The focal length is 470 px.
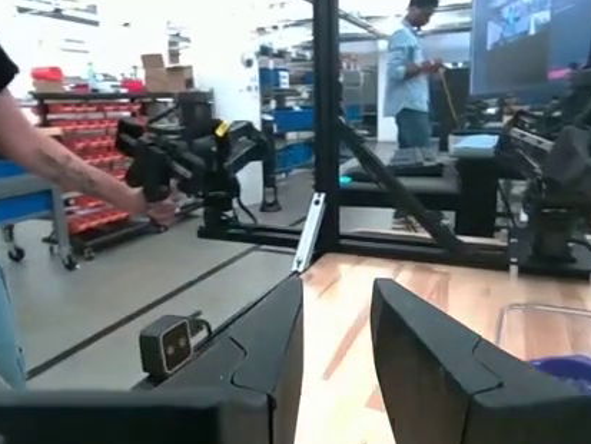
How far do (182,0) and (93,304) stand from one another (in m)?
3.483

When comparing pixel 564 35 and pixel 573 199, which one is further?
pixel 564 35

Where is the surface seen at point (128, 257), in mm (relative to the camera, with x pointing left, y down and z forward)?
(1166, 244, 3233)

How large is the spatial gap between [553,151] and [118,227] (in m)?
3.433

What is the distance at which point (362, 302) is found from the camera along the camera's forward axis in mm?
631

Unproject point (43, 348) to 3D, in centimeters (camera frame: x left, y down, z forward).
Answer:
(109.4, 55.0, 200.8)

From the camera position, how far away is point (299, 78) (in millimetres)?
4866

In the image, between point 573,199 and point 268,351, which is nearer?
point 268,351

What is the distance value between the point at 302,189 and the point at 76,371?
308.7 centimetres

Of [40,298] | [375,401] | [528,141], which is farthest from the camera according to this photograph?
[40,298]

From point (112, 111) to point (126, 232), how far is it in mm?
920

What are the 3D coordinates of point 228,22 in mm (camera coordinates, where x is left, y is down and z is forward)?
(703, -2080, 4823)

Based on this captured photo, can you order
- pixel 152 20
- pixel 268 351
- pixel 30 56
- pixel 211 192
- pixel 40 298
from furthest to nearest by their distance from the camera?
pixel 152 20
pixel 30 56
pixel 40 298
pixel 211 192
pixel 268 351

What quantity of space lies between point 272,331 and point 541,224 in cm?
73.1

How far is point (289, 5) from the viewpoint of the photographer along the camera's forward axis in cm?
502.2

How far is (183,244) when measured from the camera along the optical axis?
138.93 inches

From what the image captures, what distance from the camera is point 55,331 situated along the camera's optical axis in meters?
2.169

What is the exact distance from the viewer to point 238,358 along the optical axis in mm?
68

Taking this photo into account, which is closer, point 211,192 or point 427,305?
point 427,305

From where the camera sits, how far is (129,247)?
3471 millimetres

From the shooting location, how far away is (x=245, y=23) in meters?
4.811

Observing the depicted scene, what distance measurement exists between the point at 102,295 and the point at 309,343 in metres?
2.344

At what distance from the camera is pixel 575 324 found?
553 mm
